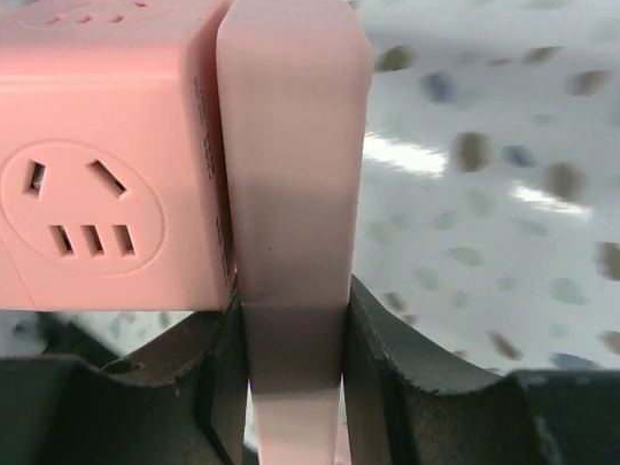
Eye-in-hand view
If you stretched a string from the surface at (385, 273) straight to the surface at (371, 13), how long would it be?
136 mm
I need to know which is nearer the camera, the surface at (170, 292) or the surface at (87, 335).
the surface at (170, 292)
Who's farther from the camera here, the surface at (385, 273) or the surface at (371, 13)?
the surface at (385, 273)
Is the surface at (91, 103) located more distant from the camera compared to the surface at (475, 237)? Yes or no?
no
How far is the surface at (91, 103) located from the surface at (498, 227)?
189 mm
